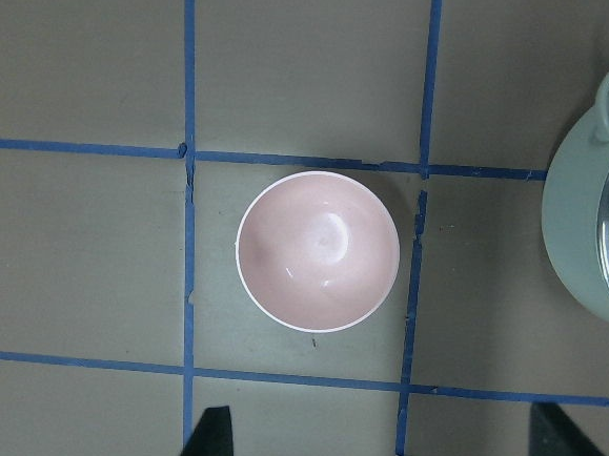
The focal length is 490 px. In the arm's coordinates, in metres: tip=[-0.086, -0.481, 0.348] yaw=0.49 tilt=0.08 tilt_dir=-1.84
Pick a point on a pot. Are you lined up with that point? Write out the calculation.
Pot: pixel (608, 186)
Going straight down, the gripper lands at: (369, 247)
Gap right in the picture ~ 0.178 m
Gap up in the picture ~ 0.065 m
Picture right, in the arm's axes = (cos(yaw), sin(yaw)) = (cos(0.49), sin(0.49)) = (0.882, 0.471)
Picture up, in the arm's axes = (-sin(yaw), cos(yaw)) = (-0.471, 0.882)
Move = gap right * picture right + gap up * picture up = 0.178 * (0.882, 0.471) + 0.065 * (-0.471, 0.882) = (0.126, 0.141) m
Goal = tip + move = (-0.086, -0.481) + (0.126, 0.141) = (0.040, -0.340) m
Distance to move = sqrt(0.126**2 + 0.141**2) = 0.189 m
Lined up (within 0.02 m)? 0.189 >= 0.02, so no
